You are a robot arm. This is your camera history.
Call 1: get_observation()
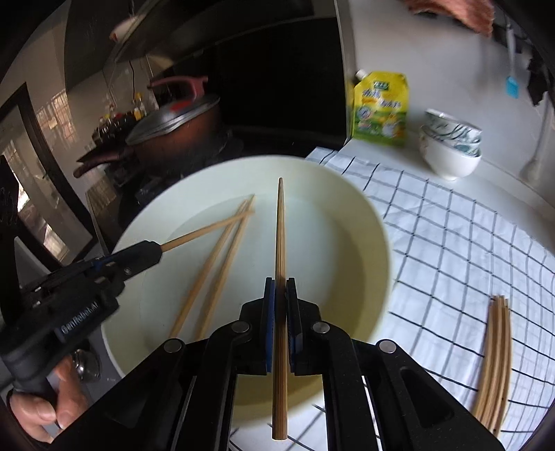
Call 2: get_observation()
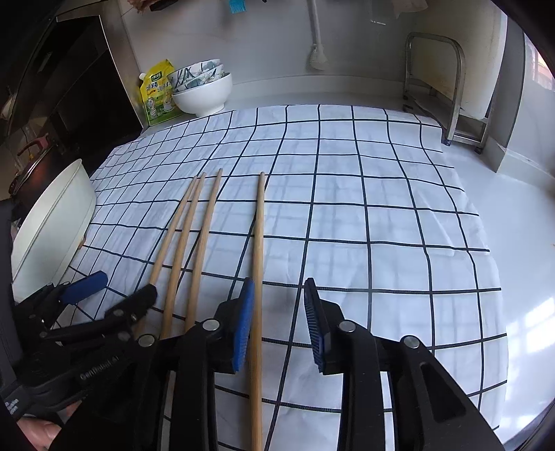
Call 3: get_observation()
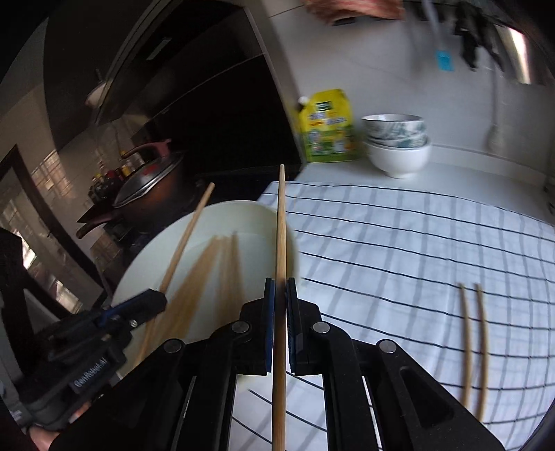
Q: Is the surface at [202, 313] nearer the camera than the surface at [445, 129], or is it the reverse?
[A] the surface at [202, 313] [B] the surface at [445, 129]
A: [A]
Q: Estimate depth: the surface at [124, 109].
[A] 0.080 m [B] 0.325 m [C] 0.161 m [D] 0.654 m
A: [D]
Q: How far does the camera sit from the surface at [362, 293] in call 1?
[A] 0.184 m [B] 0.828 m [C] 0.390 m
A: [A]
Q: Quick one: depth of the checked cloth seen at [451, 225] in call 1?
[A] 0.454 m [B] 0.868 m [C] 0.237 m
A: [C]
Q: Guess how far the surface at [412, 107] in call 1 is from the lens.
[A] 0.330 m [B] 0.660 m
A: [A]
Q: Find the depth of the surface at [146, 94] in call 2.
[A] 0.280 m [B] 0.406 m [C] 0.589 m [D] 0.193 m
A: [B]
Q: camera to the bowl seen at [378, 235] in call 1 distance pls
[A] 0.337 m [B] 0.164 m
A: [B]
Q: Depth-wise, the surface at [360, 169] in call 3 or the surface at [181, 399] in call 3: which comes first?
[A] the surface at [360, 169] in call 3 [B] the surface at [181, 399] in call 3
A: [B]
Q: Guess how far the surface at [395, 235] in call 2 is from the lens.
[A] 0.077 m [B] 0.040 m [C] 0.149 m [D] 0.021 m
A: [C]
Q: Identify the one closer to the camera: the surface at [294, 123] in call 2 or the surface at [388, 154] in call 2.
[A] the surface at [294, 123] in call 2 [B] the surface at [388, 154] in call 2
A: [B]
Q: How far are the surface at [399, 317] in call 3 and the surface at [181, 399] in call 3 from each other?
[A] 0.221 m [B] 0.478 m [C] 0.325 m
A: [A]
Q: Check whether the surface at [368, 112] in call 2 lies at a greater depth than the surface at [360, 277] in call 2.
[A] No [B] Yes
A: [B]
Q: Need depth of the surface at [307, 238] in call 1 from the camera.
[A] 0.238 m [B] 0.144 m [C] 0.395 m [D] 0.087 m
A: [A]
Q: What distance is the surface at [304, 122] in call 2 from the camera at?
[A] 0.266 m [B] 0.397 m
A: [A]
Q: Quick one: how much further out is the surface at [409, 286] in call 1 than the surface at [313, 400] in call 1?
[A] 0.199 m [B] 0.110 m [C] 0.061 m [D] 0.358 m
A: [B]
